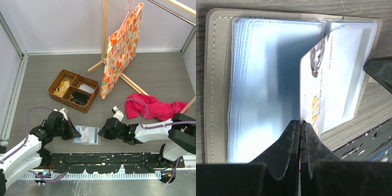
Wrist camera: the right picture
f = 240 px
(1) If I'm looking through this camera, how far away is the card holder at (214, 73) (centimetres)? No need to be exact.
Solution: It's about 13 centimetres away.
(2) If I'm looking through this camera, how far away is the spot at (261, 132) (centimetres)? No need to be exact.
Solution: It's about 17 centimetres away.
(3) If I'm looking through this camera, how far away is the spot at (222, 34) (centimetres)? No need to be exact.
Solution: It's about 12 centimetres away.
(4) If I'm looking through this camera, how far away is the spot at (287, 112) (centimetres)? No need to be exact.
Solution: It's about 17 centimetres away.
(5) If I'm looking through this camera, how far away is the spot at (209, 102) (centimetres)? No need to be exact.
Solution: It's about 14 centimetres away.
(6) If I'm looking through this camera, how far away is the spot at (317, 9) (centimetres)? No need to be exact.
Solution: It's about 16 centimetres away.
